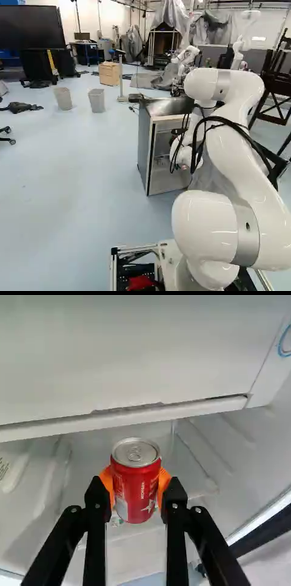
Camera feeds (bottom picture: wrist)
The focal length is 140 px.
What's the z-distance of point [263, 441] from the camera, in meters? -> ~0.248 meters.
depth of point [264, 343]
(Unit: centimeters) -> ~16.4 centimeters.
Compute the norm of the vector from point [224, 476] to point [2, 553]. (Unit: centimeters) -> ~41.1 centimeters.
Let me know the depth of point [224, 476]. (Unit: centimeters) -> ~34.6 centimeters.
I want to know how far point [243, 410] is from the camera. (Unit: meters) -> ~0.274 meters.
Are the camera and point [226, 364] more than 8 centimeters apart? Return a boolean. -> True
